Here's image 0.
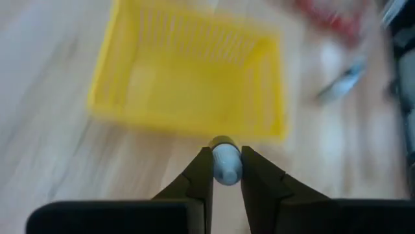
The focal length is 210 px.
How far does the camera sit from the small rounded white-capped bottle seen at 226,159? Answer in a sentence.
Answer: Along the camera's viewing axis, the small rounded white-capped bottle seen at 226,159 is 9.2 centimeters out.
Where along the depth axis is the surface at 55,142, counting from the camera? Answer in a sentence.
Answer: The distance between the lens and the surface at 55,142 is 17.6 centimeters.
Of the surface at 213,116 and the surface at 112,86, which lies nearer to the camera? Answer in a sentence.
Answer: From the camera's viewpoint, the closer of the surface at 213,116 and the surface at 112,86 is the surface at 112,86.
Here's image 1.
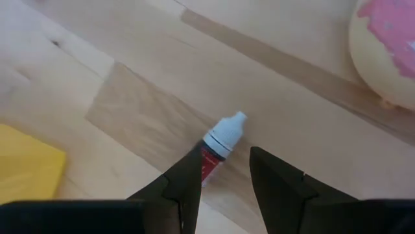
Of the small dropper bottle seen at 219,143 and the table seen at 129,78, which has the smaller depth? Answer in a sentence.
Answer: Between the small dropper bottle seen at 219,143 and the table seen at 129,78, the one closer to the camera is the small dropper bottle.
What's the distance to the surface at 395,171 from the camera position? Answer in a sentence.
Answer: The surface at 395,171 sits 11.4 centimeters from the camera.
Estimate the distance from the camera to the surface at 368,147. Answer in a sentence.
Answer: The surface at 368,147 sits 11.6 centimeters from the camera.
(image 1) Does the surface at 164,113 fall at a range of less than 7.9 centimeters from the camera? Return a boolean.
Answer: False
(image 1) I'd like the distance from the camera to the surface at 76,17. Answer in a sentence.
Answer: Measured from the camera, the surface at 76,17 is 15.0 centimeters away.
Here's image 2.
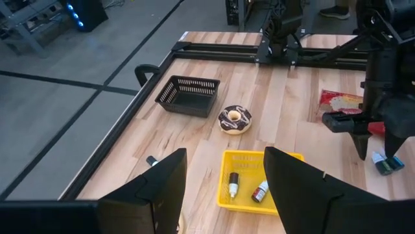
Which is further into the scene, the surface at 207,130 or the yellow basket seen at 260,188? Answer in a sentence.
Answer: Out of the surface at 207,130 and the yellow basket seen at 260,188, the one further from the camera is the surface at 207,130.
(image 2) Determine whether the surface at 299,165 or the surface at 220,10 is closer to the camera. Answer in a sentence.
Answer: From the camera's viewpoint, the closer of the surface at 299,165 and the surface at 220,10 is the surface at 299,165.
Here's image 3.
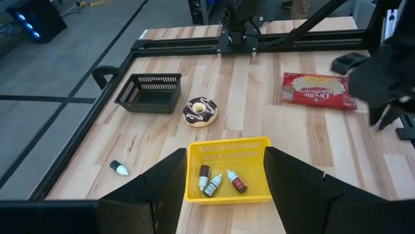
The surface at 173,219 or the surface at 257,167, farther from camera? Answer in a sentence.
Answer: Seen from the camera, of the surface at 173,219 and the surface at 257,167 the further one is the surface at 257,167.
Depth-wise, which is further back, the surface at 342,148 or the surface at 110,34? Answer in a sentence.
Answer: In this photo, of the surface at 342,148 and the surface at 110,34, the more distant one is the surface at 110,34.
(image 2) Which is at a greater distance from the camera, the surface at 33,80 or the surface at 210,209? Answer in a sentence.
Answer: Of the two, the surface at 33,80 and the surface at 210,209, the farther is the surface at 33,80.
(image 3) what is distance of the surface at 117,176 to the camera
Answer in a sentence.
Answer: The surface at 117,176 lies at roughly 45.6 centimeters from the camera.
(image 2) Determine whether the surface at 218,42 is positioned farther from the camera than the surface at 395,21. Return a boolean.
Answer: True
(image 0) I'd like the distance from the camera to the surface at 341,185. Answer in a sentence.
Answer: From the lens, the surface at 341,185 is about 25.7 centimeters away.
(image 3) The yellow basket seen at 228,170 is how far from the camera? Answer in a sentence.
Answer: The z-distance from the camera to the yellow basket seen at 228,170 is 41.4 centimeters.
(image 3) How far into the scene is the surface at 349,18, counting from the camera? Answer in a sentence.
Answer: In camera coordinates, the surface at 349,18 has a depth of 68.4 centimeters.
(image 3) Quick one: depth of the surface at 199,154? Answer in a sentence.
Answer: From the lens, the surface at 199,154 is about 42.7 centimeters away.
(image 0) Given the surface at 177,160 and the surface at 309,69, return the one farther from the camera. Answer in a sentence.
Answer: From the camera's viewpoint, the farther of the surface at 177,160 and the surface at 309,69 is the surface at 309,69.
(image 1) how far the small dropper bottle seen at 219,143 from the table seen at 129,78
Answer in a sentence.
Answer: Between the small dropper bottle seen at 219,143 and the table seen at 129,78, the distance is 7.6 centimeters.
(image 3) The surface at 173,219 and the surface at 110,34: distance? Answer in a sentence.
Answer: The surface at 110,34 lies at a distance from the surface at 173,219 of about 349.3 centimeters.
